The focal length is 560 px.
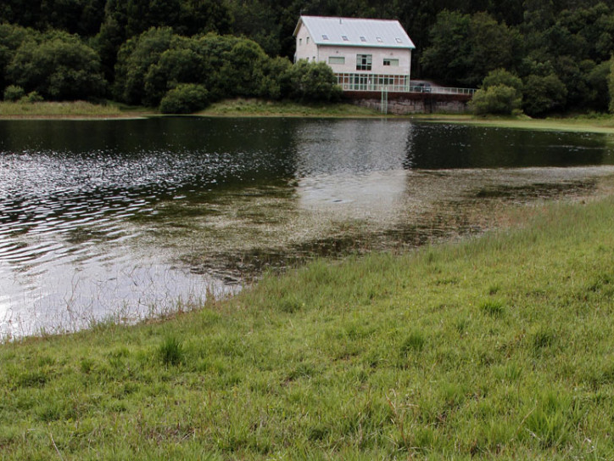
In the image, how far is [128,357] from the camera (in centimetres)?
639

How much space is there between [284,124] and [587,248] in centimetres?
5881

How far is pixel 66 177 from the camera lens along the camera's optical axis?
85.0 feet

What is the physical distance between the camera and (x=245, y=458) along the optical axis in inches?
167

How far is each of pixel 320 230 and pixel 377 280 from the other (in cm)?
661

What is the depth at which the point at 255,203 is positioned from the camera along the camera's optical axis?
20794mm

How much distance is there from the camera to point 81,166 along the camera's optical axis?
29.4 metres

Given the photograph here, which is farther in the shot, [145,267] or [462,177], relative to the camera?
[462,177]

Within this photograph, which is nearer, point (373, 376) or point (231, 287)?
point (373, 376)

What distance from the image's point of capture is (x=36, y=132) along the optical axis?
49684mm

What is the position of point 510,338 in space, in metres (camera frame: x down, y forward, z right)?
(1.21, 6.34, 2.28)

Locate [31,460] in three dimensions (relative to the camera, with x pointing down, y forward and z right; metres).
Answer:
(1.74, 4.26, -2.08)

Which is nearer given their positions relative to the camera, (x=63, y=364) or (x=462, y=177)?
(x=63, y=364)

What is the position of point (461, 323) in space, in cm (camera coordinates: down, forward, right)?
(113, 692, 190)

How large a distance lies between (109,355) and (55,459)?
233cm

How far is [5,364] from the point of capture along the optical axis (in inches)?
249

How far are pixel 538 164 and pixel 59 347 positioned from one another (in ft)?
104

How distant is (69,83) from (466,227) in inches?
3028

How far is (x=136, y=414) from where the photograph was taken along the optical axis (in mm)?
4967

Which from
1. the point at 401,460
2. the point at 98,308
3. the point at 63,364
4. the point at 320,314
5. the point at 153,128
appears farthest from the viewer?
the point at 153,128

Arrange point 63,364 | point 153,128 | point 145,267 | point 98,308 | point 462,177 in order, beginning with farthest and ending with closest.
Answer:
point 153,128
point 462,177
point 145,267
point 98,308
point 63,364

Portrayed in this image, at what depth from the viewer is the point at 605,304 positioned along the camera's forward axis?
24.1 feet

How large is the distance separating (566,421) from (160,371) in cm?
388
